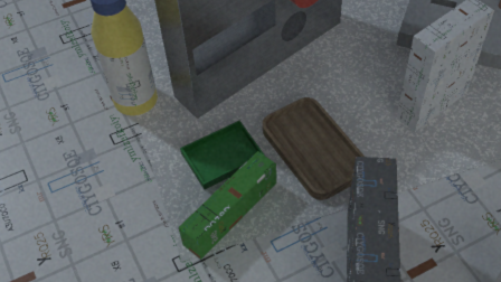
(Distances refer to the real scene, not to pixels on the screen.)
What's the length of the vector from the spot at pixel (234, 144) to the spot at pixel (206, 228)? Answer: 11.9 centimeters
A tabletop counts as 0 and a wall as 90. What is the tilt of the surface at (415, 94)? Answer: 90°
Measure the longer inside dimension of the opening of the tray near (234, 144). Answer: 6.3 centimeters
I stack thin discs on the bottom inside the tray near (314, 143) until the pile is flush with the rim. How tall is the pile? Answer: 0.9 centimeters
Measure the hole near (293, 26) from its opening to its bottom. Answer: 1.6 centimeters
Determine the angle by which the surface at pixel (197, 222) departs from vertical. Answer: 90°
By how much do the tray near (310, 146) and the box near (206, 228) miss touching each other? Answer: 2.0 centimeters
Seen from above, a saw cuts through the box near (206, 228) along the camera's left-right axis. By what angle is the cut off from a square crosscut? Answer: 45°
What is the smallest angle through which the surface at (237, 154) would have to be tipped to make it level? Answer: 0°
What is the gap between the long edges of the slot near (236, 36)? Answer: 3.5 centimeters
